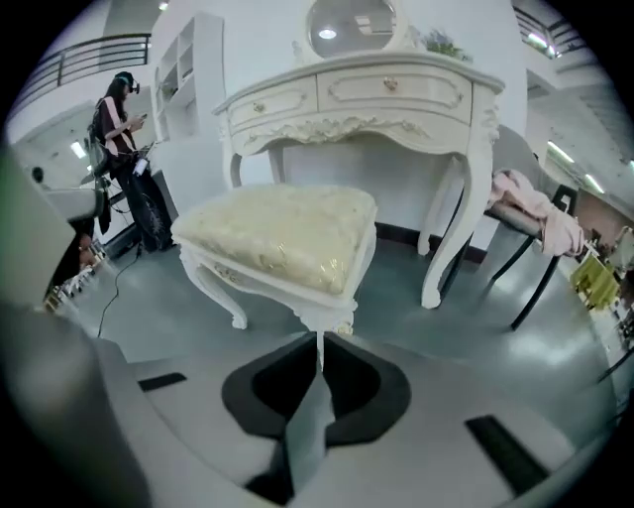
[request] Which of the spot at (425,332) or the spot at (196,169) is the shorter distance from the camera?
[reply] The spot at (425,332) is closer to the camera.
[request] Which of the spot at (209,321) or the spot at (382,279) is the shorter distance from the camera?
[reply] The spot at (209,321) is closer to the camera.
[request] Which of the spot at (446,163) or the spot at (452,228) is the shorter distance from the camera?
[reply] The spot at (452,228) is closer to the camera.
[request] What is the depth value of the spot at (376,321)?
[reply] Somewhere near 54.2 centimeters.
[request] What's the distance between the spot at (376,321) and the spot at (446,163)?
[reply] 79.5 centimeters or so.
